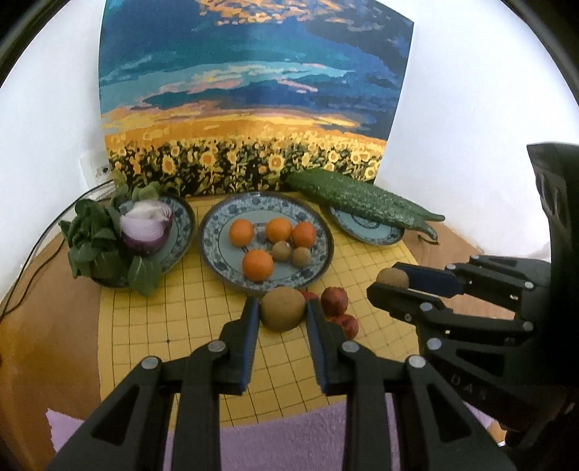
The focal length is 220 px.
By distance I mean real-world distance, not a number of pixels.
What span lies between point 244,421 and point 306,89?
0.416 metres

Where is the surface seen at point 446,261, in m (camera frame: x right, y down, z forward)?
(0.324, 0.026, 0.343)

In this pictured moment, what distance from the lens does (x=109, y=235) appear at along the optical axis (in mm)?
176

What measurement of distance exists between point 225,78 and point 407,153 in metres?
0.374

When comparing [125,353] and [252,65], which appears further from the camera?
[252,65]

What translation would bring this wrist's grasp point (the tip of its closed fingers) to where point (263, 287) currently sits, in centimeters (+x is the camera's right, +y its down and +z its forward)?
(-1.8, 0.9, 11.2)

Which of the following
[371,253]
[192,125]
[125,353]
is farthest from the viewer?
[371,253]

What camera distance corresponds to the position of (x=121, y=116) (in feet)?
0.700

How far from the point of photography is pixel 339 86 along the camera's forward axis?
27.0 cm

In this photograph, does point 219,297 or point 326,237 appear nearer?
point 219,297

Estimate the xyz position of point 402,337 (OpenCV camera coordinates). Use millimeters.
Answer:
(154, 113, 232)

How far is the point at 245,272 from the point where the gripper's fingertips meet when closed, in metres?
0.116

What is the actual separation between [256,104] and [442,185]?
0.408 meters

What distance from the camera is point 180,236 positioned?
0.902 feet

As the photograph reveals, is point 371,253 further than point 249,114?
Yes

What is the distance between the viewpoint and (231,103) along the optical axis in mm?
259

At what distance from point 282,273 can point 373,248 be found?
6.17 inches

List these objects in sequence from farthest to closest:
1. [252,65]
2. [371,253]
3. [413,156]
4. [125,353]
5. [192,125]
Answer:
[413,156] → [371,253] → [192,125] → [252,65] → [125,353]

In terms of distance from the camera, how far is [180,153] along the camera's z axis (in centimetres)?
28.9

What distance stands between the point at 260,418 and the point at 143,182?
35.8cm

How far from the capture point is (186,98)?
23.3 centimetres

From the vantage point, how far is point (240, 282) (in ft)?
0.788

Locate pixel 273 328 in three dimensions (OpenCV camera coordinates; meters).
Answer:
(-0.004, 0.043, 0.113)

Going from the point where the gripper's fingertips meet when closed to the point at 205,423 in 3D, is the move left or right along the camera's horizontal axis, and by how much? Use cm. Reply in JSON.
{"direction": "left", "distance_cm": 2.0}

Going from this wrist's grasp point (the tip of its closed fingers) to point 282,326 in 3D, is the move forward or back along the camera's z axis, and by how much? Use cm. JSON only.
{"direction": "back", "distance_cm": 1.9}

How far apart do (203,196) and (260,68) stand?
0.225 metres

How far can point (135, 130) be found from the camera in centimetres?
23.7
